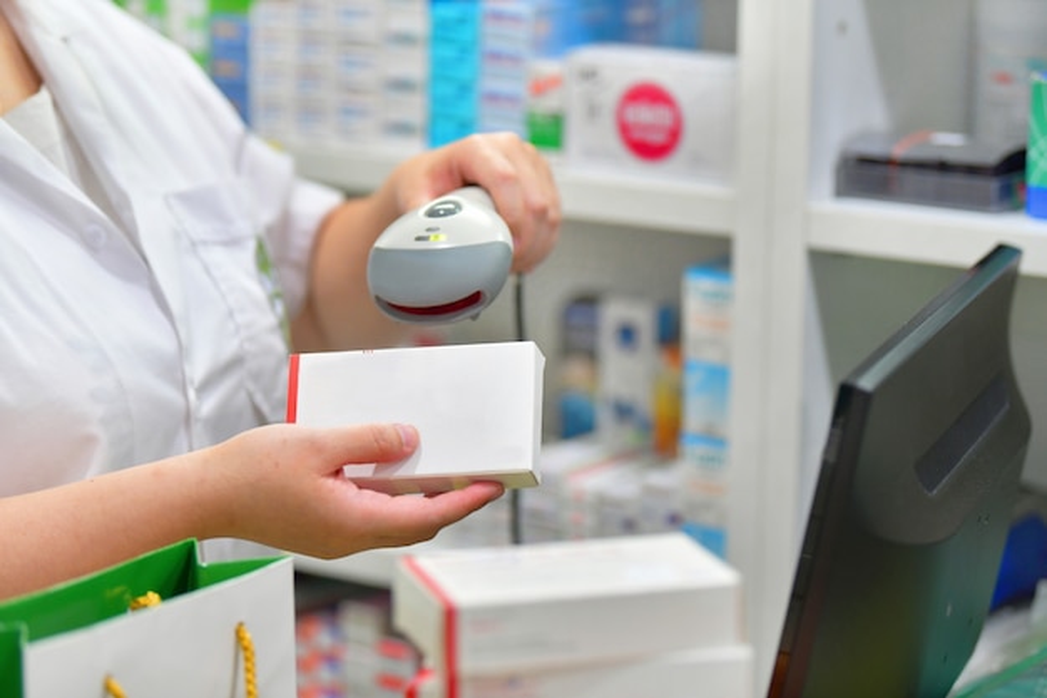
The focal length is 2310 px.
est. distance the handheld barcode scanner at 442,260 to the white medicine box at 439,402 (metres) = 0.10
the handheld barcode scanner depth from viewpoint (metres) = 1.24
depth at the white medicine box at 439,402 (metres) = 1.17
the surface at 439,432 camera range (metres) = 1.16
which farther the surface at 256,285 vs the surface at 985,457 = surface at 256,285
true distance the surface at 256,285 to the surface at 985,457 (metres) = 0.51
distance camera to the surface at 551,22 (metres) = 1.84
